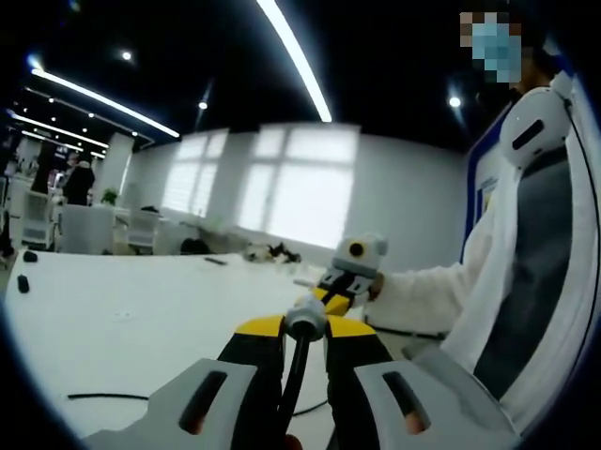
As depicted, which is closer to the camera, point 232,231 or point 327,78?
point 327,78

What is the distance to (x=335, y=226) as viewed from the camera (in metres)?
2.388

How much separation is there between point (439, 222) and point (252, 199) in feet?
8.255

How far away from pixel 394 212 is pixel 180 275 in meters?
2.183

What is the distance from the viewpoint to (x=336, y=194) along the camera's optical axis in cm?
241.7

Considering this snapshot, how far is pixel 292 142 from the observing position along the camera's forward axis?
8.736ft

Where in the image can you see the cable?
[296, 376]

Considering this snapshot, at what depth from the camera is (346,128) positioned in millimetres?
2431

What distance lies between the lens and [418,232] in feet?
6.683

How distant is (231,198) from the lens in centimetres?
288.6

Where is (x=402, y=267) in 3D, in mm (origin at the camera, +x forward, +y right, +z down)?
(2071, 1162, 485)

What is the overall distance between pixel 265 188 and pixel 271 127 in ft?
3.310

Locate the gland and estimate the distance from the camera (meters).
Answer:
[305,320], 0.094 meters

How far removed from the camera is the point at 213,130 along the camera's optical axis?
10.421ft

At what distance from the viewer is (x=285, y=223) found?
2.591 metres

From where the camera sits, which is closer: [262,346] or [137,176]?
[262,346]

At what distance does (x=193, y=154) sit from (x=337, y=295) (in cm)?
401.3

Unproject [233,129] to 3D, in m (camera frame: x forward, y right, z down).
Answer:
(3.026, -1.208, -1.683)

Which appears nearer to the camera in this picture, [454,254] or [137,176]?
[454,254]
